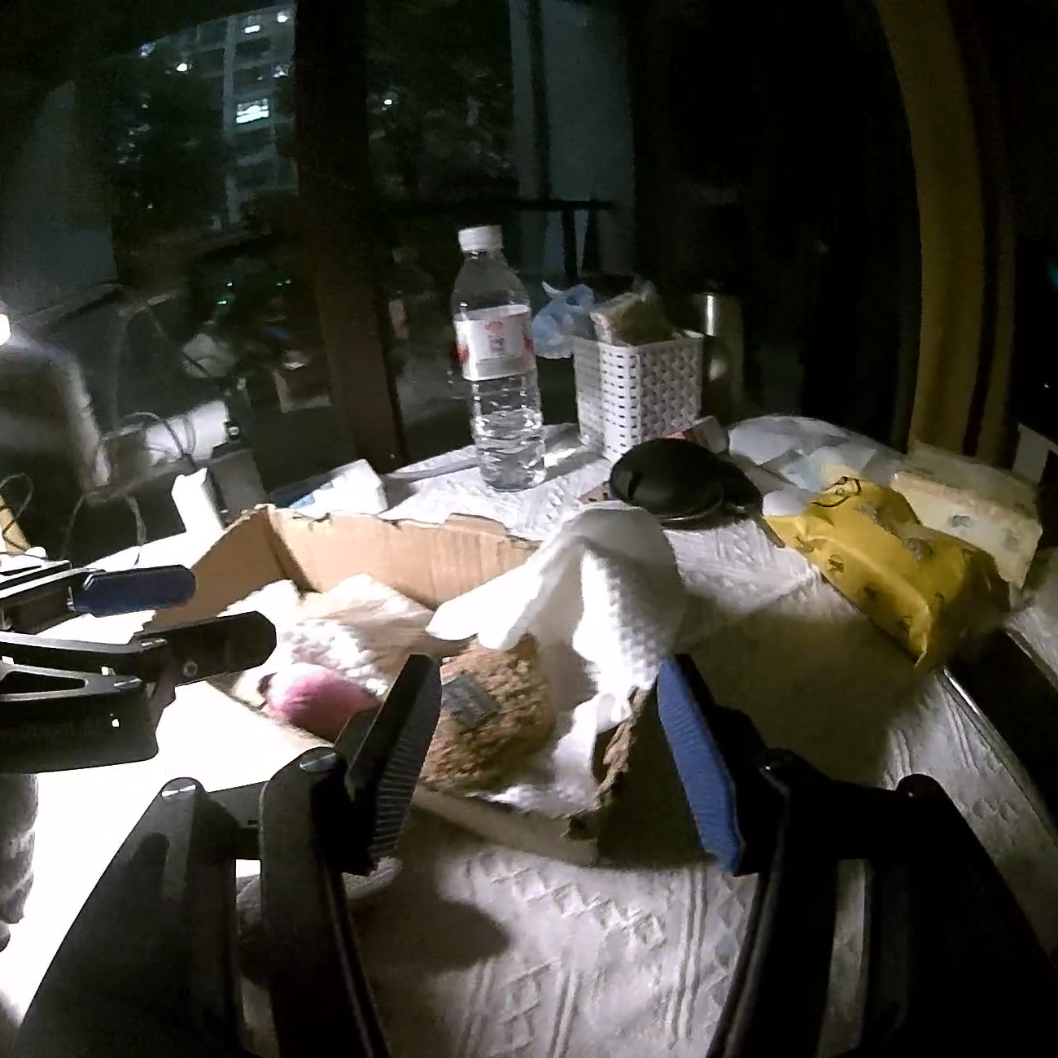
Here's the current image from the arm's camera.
> To get to the bottle located at x=490, y=299, which way along the depth axis does the yellow packet located at x=924, y=585 move, closer to the camera or farther from it?
Options: closer | farther
farther
> Looking at the gripper camera image, is the bottle located at x=490, y=299 narrower than 4 centimetres?
Options: No | Yes
No
> From the camera's view, to reach the cardboard box located at x=431, y=563, which way must the yellow packet located at x=924, y=585 travel horizontally?
Options: right | left
left
> Picture-wise, does getting the cardboard box located at x=431, y=563 to the bottle located at x=490, y=299 require moving it down or up?
Options: down | up
up
> Moving the bottle located at x=490, y=299 horizontally to reach the yellow packet located at x=924, y=585: right or left?
Options: right | left
right
> I need the image direction: is the bottle located at x=490, y=299 up or down from the yellow packet located at x=924, y=585 in this shot?
Options: up | down
up
